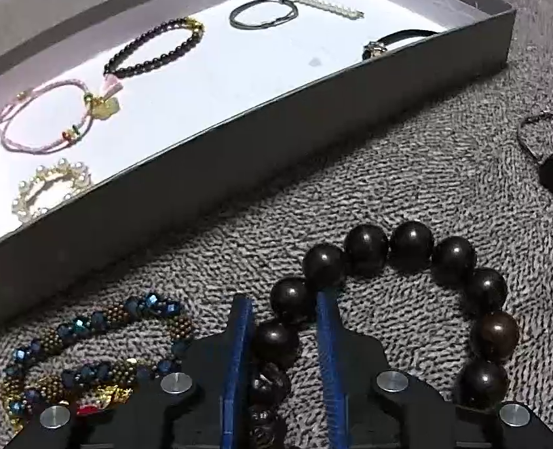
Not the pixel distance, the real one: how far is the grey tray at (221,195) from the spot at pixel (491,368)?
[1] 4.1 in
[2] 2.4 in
[1] 4.1 in
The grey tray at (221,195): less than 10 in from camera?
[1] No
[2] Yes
[2] Yes
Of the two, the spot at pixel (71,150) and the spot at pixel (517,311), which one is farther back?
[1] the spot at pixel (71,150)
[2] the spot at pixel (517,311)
[1] the spot at pixel (71,150)
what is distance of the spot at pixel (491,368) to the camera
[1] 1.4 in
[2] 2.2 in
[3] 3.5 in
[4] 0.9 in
[3] 3.5 in
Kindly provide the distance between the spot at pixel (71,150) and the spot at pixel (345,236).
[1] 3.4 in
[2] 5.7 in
[2] 5.7 in
